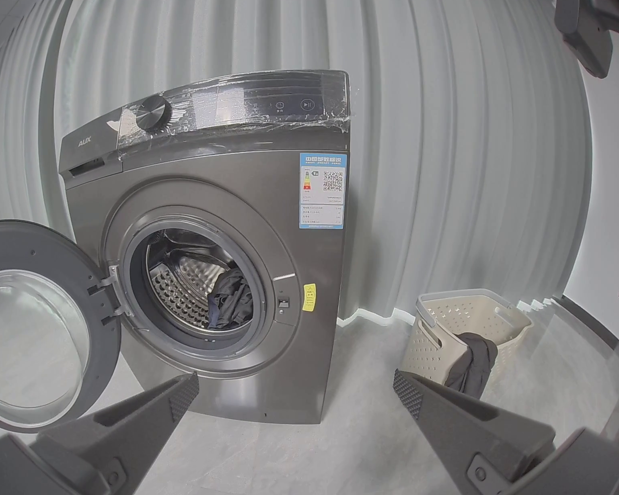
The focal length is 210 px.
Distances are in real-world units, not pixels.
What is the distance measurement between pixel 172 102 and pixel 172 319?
0.482 m

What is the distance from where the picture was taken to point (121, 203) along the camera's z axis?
301 millimetres

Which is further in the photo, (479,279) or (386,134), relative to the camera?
(479,279)

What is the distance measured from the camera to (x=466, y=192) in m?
0.891

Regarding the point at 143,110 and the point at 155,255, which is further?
the point at 155,255

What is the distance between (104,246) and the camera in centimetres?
32.4

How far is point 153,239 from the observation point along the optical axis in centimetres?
38.1

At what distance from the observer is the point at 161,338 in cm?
39.7

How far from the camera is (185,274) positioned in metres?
0.661

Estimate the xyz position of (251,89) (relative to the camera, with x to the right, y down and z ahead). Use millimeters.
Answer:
(-76, -226, 253)

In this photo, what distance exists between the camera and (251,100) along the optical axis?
25.5 cm

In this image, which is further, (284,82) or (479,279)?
(479,279)

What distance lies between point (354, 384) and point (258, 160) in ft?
2.556

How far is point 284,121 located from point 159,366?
627mm

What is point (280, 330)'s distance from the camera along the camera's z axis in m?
0.387

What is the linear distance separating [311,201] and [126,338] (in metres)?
0.565

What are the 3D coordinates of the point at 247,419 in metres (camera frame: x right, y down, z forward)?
(-0.181, 0.522, 0.491)

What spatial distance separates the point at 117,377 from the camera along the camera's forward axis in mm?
529

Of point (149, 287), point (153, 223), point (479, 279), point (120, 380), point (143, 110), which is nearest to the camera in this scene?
point (143, 110)

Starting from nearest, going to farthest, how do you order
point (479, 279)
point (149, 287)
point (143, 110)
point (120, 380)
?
point (143, 110)
point (149, 287)
point (120, 380)
point (479, 279)

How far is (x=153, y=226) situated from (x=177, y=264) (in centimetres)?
40.8

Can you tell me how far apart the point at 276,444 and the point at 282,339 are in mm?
387

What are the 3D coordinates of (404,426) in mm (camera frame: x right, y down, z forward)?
(321, 560, 494)
